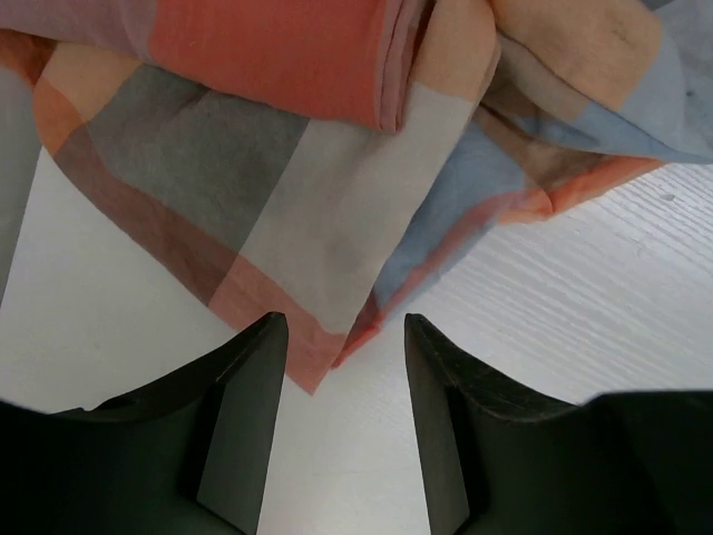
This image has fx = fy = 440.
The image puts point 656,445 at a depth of 32 millimetres.
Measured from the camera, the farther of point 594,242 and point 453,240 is point 594,242.
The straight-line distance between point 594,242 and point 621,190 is 23 millimetres.
